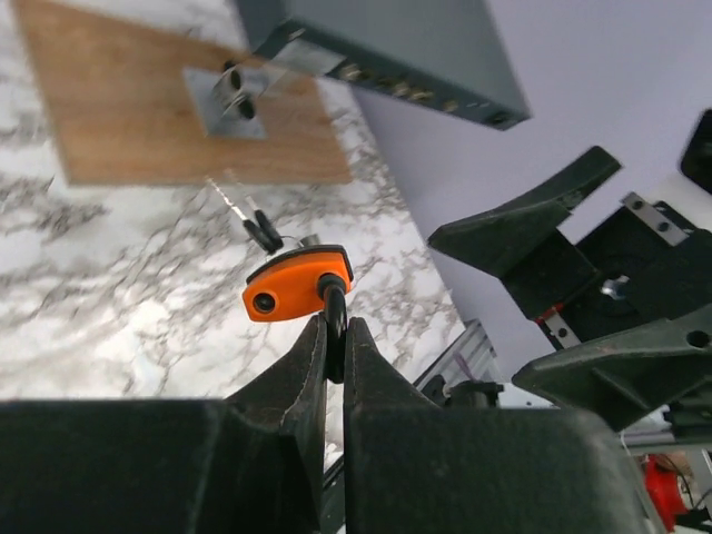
| the surface at (564, 426) z distance from camera | 1.3 inches. |
| the surface at (505, 137) vs the surface at (296, 226) closest | The surface at (296, 226). |
| measured distance the surface at (296, 226) to the surface at (495, 142) | 16.0 inches. |
